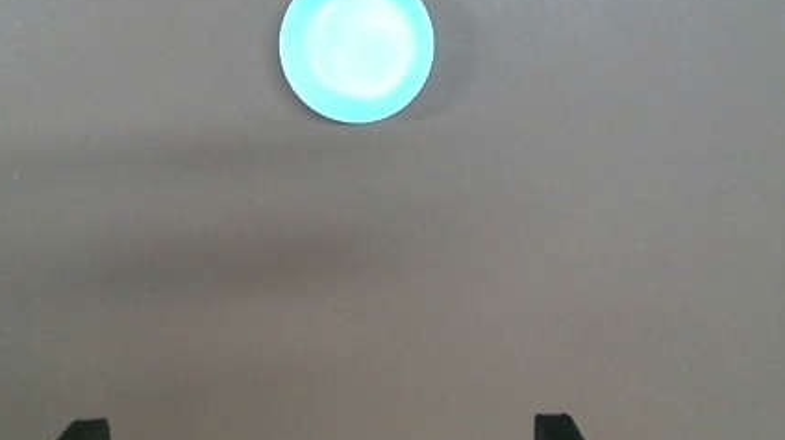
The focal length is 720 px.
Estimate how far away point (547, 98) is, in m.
0.592
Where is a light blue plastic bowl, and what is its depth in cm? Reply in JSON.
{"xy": [356, 30], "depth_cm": 58.5}
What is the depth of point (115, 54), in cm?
60.8
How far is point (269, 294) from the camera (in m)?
0.640
